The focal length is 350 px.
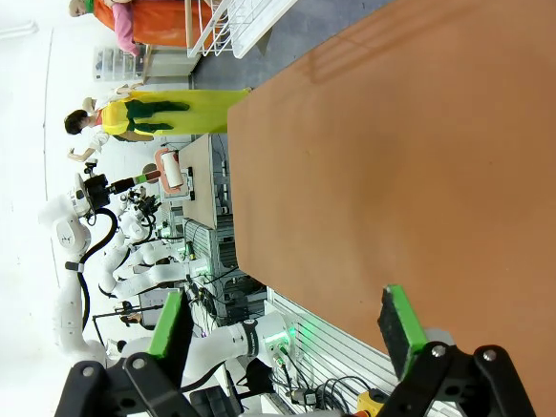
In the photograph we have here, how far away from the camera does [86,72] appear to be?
3541 millimetres

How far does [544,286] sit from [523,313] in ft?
0.148

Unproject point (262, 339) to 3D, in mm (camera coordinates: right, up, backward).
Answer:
(-53, -424, -1068)

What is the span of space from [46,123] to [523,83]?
4.371 metres

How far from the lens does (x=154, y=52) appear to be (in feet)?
11.664

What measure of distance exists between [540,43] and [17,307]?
4.677m

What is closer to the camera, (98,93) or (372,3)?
(372,3)

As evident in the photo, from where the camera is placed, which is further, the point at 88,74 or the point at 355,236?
the point at 88,74

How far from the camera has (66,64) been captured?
341.4cm

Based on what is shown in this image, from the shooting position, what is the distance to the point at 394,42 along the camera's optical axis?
48.0 centimetres

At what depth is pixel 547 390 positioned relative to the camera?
0.904 ft

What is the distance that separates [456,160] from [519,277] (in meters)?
0.170

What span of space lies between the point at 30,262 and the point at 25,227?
16.28 inches

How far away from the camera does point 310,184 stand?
753mm

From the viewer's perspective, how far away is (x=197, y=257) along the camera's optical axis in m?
2.459

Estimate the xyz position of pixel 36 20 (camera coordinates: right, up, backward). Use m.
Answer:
(-3.051, 2.375, -3.117)

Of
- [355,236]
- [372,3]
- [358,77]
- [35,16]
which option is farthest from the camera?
[35,16]

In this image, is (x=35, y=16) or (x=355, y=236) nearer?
(x=355, y=236)

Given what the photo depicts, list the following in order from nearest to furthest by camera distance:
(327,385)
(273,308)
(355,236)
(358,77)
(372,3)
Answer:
(358,77)
(355,236)
(327,385)
(273,308)
(372,3)

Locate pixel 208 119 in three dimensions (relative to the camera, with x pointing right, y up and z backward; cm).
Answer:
(-49.2, 62.9, -236.6)

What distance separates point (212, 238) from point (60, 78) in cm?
310.5

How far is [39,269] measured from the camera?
131.23 inches

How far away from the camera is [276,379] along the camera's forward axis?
4.028ft
